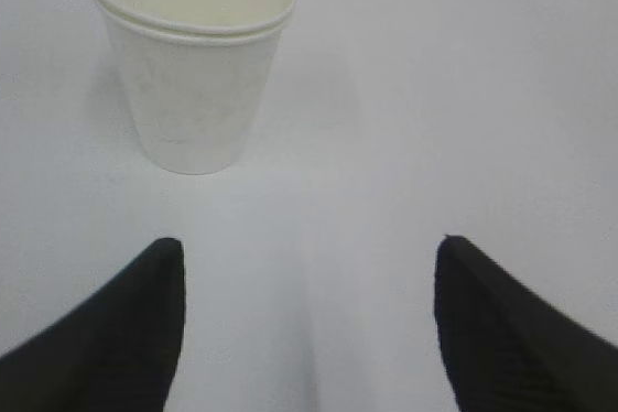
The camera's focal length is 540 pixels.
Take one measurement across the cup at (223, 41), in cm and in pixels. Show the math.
Actual size ≈ 7.1 cm
Edge pixels: (121, 75), (286, 21)
Apparent size = √((286 − 121)² + (75 − 21)²) = 174 px
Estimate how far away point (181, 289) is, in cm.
11.6
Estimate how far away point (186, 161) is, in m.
0.247
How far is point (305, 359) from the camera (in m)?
0.202
